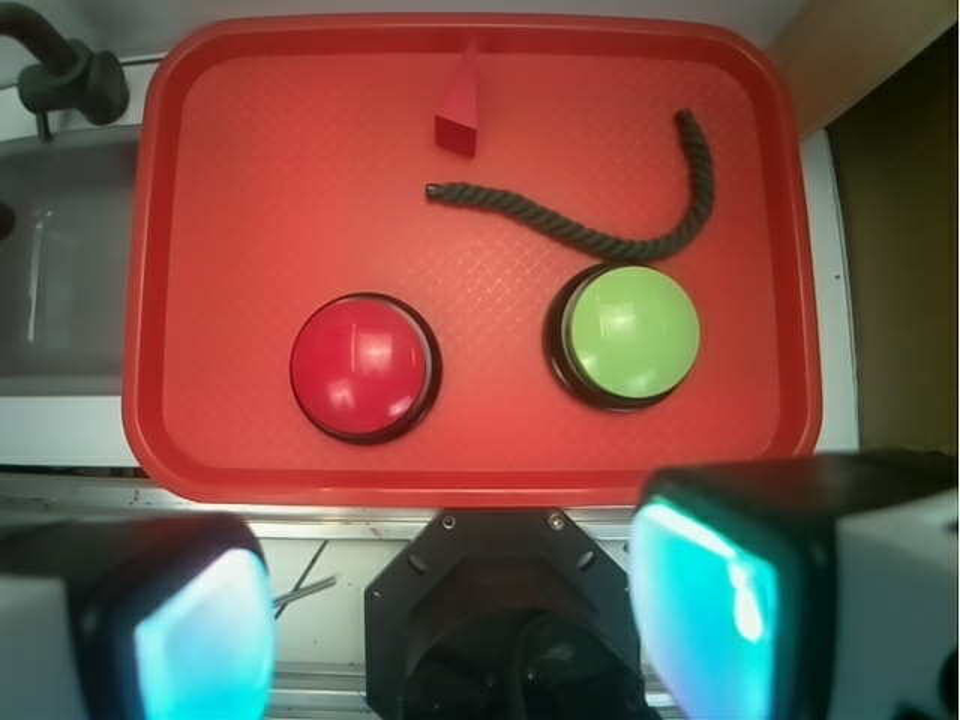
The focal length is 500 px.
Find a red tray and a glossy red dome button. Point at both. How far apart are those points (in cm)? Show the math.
Red tray: pixel (225, 165), depth ~ 30.3 cm
Glossy red dome button: pixel (363, 368), depth ~ 26.0 cm
Offset in the image plane ~ 16.0 cm
Depth offset = 30.3 - 26.0 = 4.3 cm
Total distance = sqrt(offset in the image plane**2 + depth offset**2) = sqrt(16.0**2 + 4.3**2) = 16.6 cm
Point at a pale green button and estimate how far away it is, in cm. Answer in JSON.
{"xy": [627, 333], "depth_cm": 26.1}
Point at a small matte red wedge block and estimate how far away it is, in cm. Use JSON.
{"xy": [459, 111], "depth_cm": 28.1}
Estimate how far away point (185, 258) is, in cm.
29.8
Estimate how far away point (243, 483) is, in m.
0.278
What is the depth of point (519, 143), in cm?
30.4
